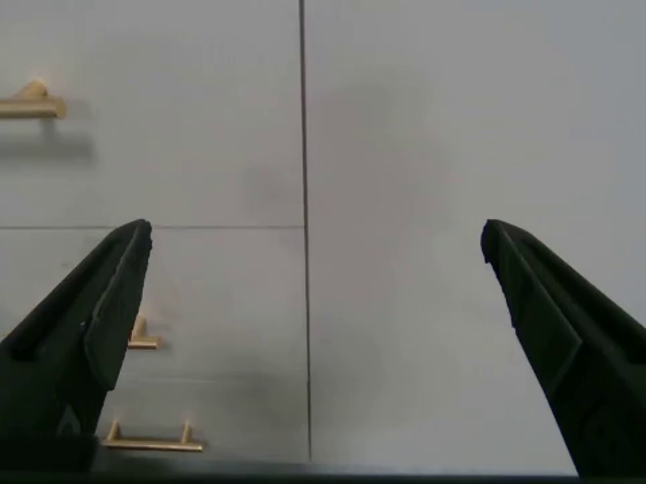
Question: Give me the depth of the surface at column 226, row 94.
Answer: approx. 26.8 cm

Question: Okay, how far behind the surface at column 326, row 30 does the surface at column 372, row 128 sit?
Answer: approx. 4.7 cm

Question: Depth to the surface at column 482, row 187, please.
Answer: approx. 33.4 cm

Question: how far away is the surface at column 482, row 187 from the surface at column 372, row 128
Answer: approx. 10.0 cm

Question: how far is the surface at column 611, row 404 from the surface at column 326, row 30 in real life
Answer: approx. 22.8 cm

Question: The surface at column 390, row 273 is how far from the camera?
Answer: approx. 39.2 cm

Question: Which one's nearer, the surface at column 611, row 404 or the surface at column 115, row 196?
Answer: the surface at column 611, row 404

